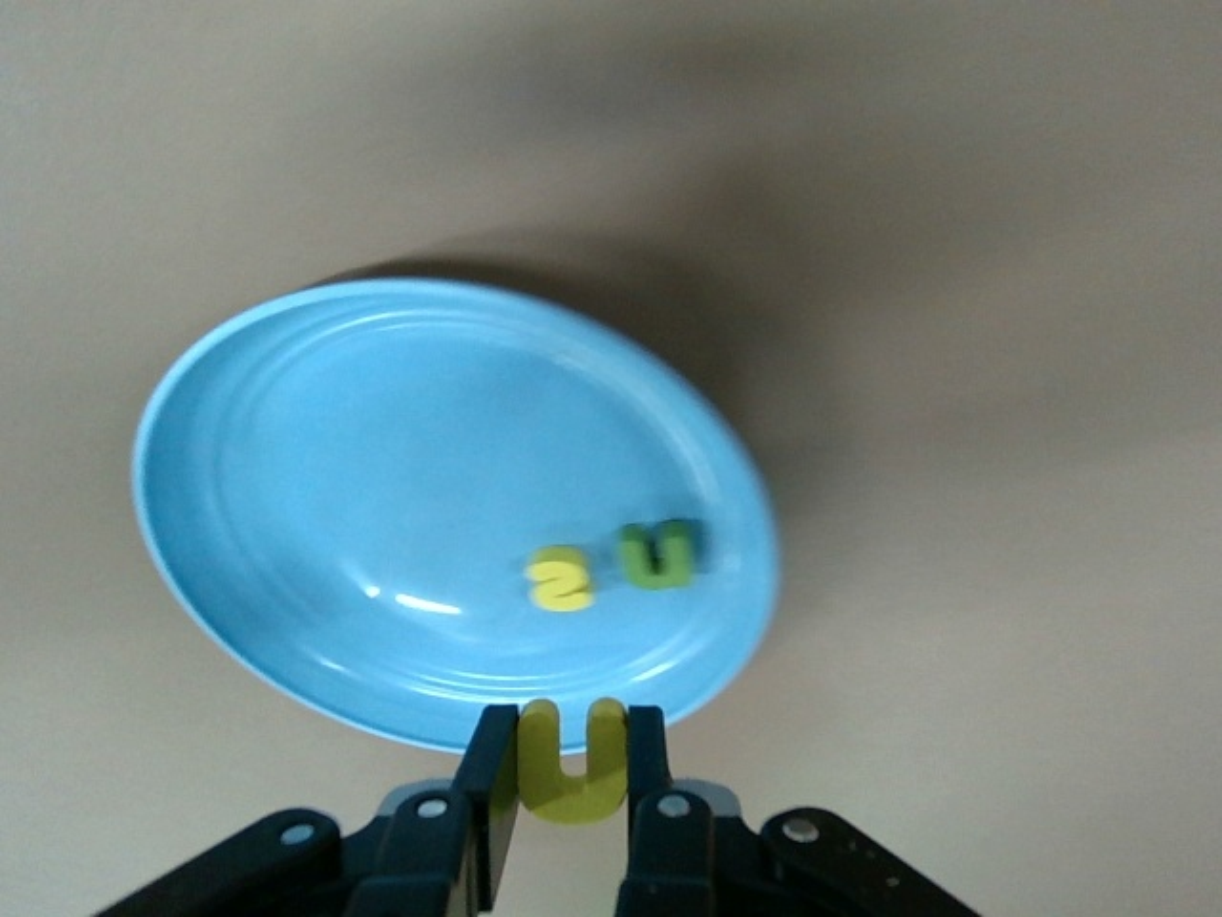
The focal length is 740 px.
Across, is the blue plate bigger than 5 inches? yes
What's the z-distance of the blue plate from the camera in inches? Tell me briefly. I'd say 9.1 inches.
